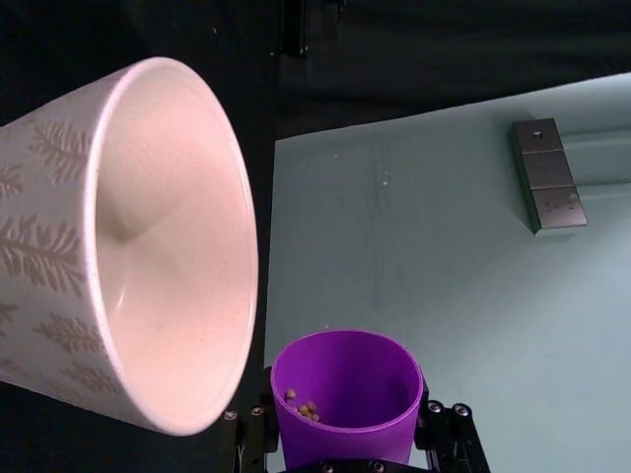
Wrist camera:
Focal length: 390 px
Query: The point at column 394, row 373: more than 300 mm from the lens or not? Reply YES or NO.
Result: NO
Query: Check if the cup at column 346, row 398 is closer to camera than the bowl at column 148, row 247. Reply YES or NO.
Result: YES
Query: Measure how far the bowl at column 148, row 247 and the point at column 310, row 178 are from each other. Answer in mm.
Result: 716 mm
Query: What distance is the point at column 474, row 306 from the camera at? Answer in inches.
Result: 29.1 in
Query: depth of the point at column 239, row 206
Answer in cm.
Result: 20.7 cm
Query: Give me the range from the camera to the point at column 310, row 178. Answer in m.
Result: 0.902 m
